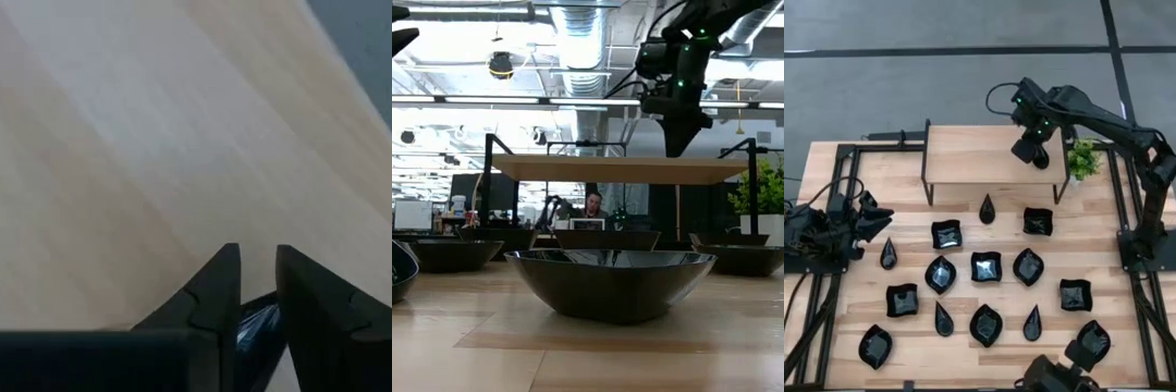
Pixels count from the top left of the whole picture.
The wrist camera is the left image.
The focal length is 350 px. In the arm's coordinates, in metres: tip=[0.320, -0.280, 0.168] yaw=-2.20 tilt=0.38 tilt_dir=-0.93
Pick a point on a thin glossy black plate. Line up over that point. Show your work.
Thin glossy black plate: pixel (250, 316)
Where the gripper would land: (246, 247)
Offset right in the image ≈ 0.001 m
Offset up in the image ≈ -0.023 m
Image right, in the arm's axes = (cos(yaw), sin(yaw)) = (cos(-2.20), sin(-2.20)) = (-0.589, -0.808)
Image up, in the arm's axes = (-sin(yaw), cos(yaw)) = (0.808, -0.589)
Move = offset right * image right + offset up * image up = 0.001 * (-0.589, -0.808) + (-0.023) * (0.808, -0.589) = (-0.019, 0.013) m
Goal = tip + move = (0.320, -0.280) + (-0.019, 0.013) = (0.301, -0.267) m
Distance to move = sqrt((-0.019)^2 + 0.013^2) = 0.023 m
Lined up before moving (within 0.02 m)? 0.023 >= 0.02, so no
